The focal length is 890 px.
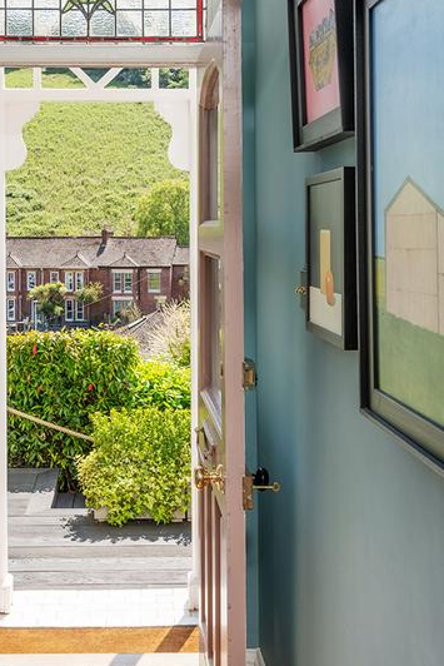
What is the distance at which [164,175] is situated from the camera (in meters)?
7.48

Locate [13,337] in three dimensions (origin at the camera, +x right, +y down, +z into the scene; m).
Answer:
(-1.47, 0.03, 6.20)

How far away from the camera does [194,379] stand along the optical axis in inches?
130

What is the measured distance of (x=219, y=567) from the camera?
234cm

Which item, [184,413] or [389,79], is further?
[184,413]

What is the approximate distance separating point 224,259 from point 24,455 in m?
4.58

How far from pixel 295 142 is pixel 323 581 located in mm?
952

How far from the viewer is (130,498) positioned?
17.7 feet

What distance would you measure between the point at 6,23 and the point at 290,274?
1422 millimetres

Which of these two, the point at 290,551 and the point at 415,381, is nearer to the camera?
the point at 415,381

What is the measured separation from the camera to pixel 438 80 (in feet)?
3.49

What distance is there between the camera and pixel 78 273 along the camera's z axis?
7.12m

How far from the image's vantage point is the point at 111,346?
6330mm

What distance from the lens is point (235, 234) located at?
79.6 inches

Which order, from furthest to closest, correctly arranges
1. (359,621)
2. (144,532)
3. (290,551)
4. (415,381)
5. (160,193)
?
(160,193) → (144,532) → (290,551) → (359,621) → (415,381)

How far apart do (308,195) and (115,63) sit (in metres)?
1.34

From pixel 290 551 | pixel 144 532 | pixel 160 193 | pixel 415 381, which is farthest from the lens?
pixel 160 193

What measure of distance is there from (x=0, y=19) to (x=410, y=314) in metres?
2.24

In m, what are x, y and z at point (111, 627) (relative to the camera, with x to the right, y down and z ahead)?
(-0.42, 1.10, 3.41)

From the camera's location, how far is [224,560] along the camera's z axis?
2187 mm

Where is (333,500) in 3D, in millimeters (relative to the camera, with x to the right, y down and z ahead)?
(221, 334, 1851)

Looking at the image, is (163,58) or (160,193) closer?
(163,58)

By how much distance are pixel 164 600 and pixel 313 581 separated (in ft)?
5.86
